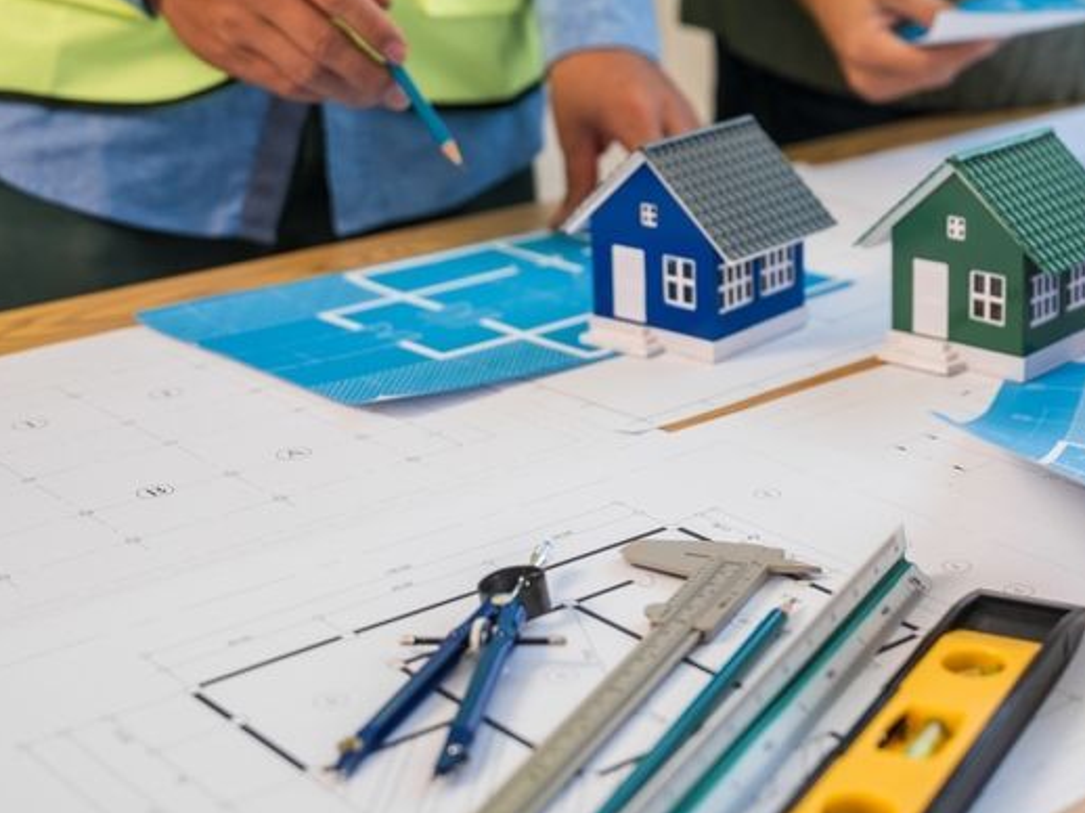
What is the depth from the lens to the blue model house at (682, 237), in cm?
114.7
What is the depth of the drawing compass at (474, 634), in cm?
73.2
